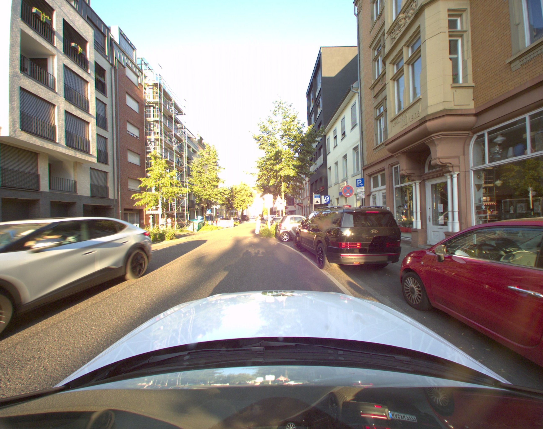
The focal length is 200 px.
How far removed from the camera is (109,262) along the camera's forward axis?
4282mm

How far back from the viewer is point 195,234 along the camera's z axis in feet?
64.6

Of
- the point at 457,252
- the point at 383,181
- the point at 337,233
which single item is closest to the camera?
the point at 457,252

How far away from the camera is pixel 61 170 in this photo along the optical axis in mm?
14442

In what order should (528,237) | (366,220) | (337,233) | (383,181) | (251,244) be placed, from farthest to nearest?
(383,181) → (251,244) → (366,220) → (337,233) → (528,237)

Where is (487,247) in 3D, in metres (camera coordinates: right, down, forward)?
(2.48, 0.39, 2.38)

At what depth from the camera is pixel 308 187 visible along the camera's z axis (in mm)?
32953

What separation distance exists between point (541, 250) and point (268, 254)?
665 cm

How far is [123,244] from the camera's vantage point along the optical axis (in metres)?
4.71

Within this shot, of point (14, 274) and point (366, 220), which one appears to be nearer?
point (14, 274)

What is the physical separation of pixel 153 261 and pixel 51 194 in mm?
12890

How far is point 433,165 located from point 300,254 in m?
5.49

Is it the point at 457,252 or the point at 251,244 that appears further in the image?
the point at 251,244

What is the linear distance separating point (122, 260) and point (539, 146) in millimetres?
10374

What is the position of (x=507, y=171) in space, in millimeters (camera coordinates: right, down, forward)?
(11298, -2016, 9885)

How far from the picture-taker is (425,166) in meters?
8.28

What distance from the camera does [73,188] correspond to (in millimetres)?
14484

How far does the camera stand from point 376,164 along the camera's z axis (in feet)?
39.5

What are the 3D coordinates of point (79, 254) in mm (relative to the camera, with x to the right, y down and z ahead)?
(-3523, 734, 3664)

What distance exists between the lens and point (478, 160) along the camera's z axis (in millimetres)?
6628

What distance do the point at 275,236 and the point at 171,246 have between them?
662 cm

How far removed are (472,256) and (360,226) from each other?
246 cm

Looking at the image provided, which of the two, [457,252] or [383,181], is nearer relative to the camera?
[457,252]
